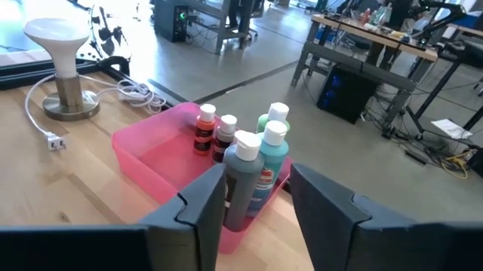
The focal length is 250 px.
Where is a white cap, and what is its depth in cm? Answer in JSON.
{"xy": [249, 141], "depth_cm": 27.6}
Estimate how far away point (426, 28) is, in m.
2.448
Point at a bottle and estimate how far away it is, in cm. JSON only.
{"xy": [274, 149], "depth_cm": 31.5}
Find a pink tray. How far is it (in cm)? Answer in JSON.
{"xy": [160, 162], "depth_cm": 44.2}
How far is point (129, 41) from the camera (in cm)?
315.9
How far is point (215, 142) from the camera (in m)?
0.445
